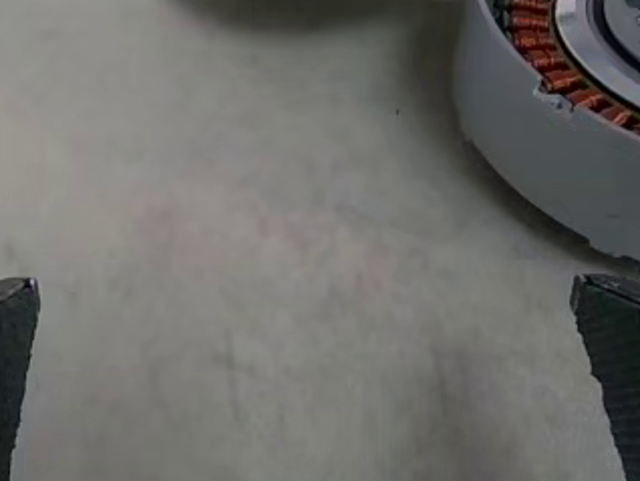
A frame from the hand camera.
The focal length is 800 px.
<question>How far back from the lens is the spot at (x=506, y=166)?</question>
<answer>12.8 cm</answer>
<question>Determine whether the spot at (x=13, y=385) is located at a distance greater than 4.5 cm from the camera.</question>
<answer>Yes</answer>
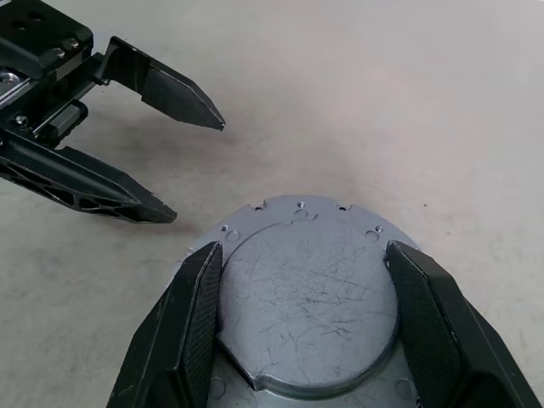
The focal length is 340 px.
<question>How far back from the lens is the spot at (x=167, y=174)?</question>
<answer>18.3 cm</answer>
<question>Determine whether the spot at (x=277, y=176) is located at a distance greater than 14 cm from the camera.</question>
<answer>Yes</answer>
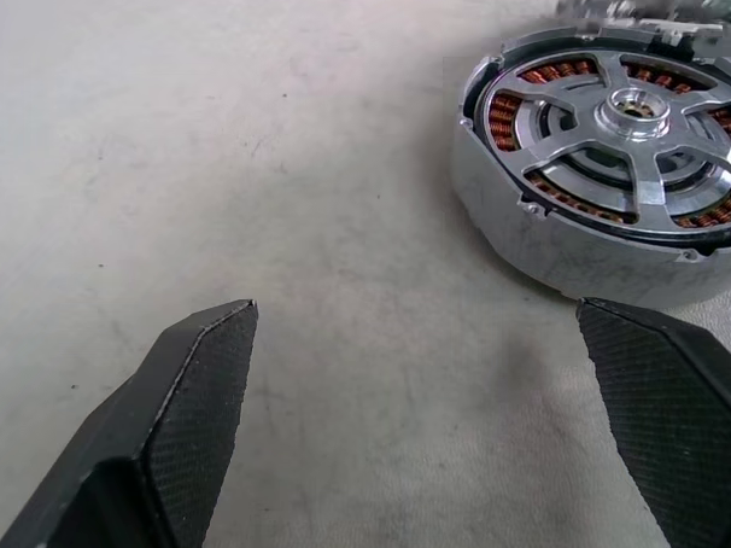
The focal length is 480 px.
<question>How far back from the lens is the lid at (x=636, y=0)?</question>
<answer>16.0 cm</answer>
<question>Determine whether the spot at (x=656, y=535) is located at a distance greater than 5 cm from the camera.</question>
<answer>Yes</answer>
